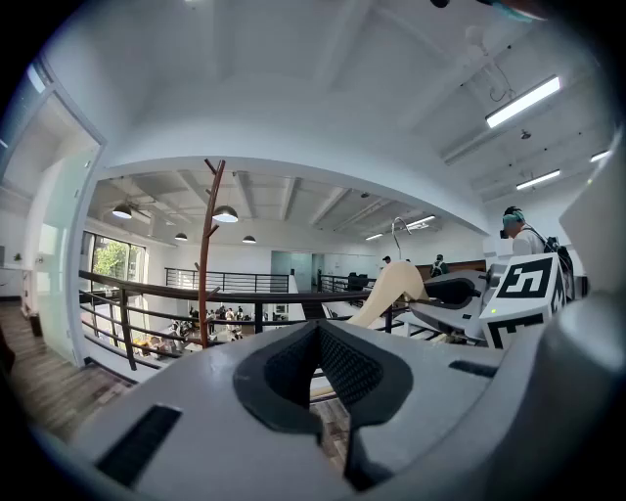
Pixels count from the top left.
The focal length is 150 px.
- Where along the depth axis is the point at (214, 156), counting from the camera? [feet] Round it.
- Approximately 3 ft
- How much farther than the point at (198, 149) is the point at (242, 251) from the camera? [feet] Round it.
- Approximately 17 ft
- How much extra distance from the camera does the point at (261, 273) have compared with the point at (395, 290)? [feet] Round it.
- Approximately 20 ft
